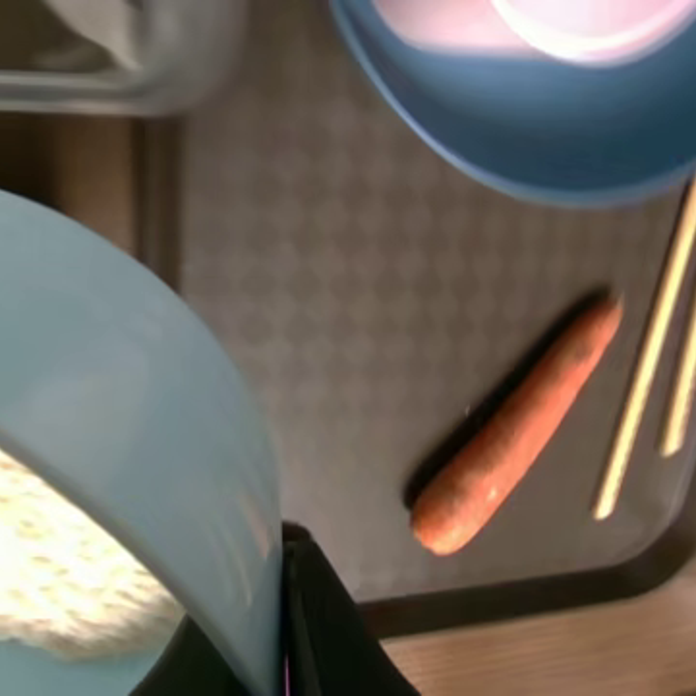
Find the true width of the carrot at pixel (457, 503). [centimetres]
about 2.3 cm

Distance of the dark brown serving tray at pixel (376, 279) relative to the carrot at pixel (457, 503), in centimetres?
about 10.1 cm

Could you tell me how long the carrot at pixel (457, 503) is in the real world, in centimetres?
about 13.1 cm

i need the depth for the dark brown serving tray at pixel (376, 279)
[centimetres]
about 24.8 cm

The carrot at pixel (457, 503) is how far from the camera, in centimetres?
about 26.3 cm

